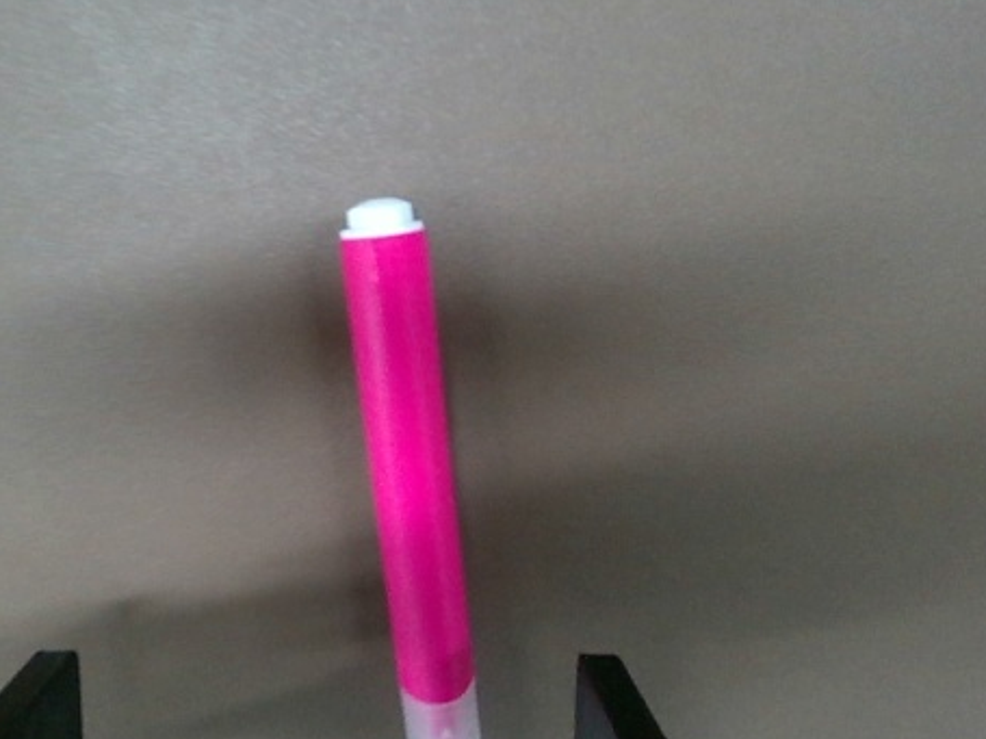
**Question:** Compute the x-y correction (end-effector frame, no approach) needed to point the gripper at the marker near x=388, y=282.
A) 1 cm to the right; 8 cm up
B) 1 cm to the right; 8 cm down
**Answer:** A

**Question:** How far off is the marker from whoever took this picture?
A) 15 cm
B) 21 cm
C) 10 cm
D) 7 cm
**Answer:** A

